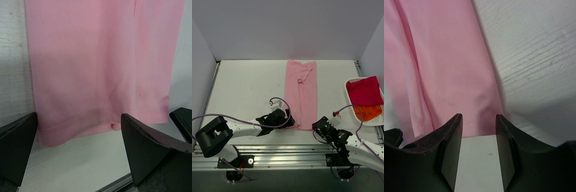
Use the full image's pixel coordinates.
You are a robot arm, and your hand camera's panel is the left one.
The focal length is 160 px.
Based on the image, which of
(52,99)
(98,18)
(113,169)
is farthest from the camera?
(113,169)

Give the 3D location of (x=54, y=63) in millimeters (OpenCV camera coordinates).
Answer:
(-39, -31, 149)

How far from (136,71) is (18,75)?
145 millimetres

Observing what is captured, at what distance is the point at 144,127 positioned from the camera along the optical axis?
0.347ft

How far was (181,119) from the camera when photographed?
0.216 m

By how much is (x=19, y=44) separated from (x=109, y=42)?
0.300 ft

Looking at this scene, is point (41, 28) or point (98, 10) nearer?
point (41, 28)

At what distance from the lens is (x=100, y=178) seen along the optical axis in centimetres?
21.9

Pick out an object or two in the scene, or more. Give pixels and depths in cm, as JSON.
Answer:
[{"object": "hem", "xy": [79, 132], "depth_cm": 17.4}]

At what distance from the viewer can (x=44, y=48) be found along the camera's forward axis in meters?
0.141

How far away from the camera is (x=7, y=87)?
0.130 meters

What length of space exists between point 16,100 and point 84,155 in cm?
10.8

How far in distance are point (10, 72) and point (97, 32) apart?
0.098 meters

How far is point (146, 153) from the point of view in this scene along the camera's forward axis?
89 millimetres

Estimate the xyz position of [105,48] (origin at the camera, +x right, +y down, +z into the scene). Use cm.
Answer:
(1.1, -5.3, 17.5)

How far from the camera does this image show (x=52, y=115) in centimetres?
14.9

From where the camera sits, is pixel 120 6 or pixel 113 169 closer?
pixel 120 6

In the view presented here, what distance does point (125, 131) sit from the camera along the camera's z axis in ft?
0.440
